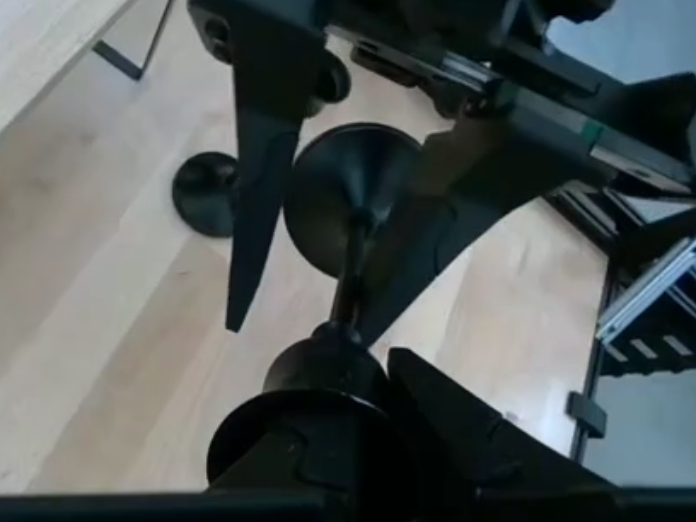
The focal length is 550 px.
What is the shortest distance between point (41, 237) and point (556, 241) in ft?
1.715

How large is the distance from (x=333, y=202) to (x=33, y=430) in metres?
0.267

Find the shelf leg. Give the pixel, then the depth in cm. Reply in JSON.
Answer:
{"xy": [118, 62], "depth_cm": 40.6}

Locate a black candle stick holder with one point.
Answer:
(348, 268)

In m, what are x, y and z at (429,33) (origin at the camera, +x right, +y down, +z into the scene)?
(0.018, -0.051, 0.126)

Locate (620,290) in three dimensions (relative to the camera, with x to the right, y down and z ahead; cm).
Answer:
(32.0, 3.6, 66.9)

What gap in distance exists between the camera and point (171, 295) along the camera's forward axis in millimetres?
381

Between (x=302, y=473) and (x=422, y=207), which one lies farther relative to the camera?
(x=422, y=207)

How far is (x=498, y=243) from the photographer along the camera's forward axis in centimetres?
58.4

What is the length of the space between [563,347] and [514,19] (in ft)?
1.720

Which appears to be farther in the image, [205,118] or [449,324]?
[449,324]

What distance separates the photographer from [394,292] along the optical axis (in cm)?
14.0

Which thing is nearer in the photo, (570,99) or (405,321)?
(570,99)

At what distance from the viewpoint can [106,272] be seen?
361mm

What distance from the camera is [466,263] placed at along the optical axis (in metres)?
0.550

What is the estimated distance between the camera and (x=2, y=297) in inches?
12.75

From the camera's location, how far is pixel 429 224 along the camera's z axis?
13.8 centimetres

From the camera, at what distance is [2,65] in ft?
0.720

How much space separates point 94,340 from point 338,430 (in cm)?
32.1
